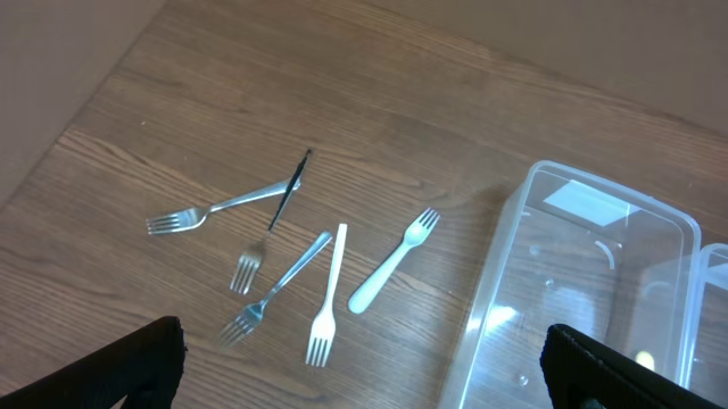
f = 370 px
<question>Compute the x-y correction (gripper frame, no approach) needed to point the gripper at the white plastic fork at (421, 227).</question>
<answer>right by 7.1 cm, then down by 16.0 cm</answer>
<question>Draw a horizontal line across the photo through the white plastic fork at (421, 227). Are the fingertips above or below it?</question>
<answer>below</answer>
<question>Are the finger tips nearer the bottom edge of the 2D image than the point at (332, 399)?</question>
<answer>no</answer>
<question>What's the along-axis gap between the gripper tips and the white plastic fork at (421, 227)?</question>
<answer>approximately 33.9 cm</answer>
